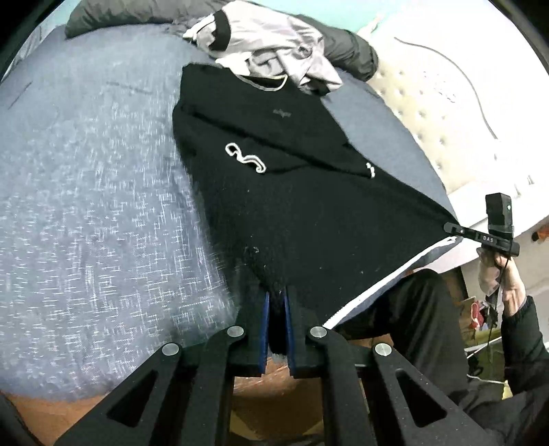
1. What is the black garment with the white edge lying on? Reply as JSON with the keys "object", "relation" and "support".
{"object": "black garment", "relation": "on", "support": "bed"}
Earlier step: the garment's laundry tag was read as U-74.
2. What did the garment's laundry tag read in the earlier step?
The laundry tag read U-74.
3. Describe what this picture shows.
A wide-angle view looks down on a bed where a black garment with white trim is spread out, with gripper jaws at the bottom edge and a person's hand holding a black device on the right.
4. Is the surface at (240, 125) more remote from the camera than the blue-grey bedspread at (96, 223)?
yep
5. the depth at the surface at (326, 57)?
84.3 cm.
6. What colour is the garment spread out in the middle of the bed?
Black, with some white trim
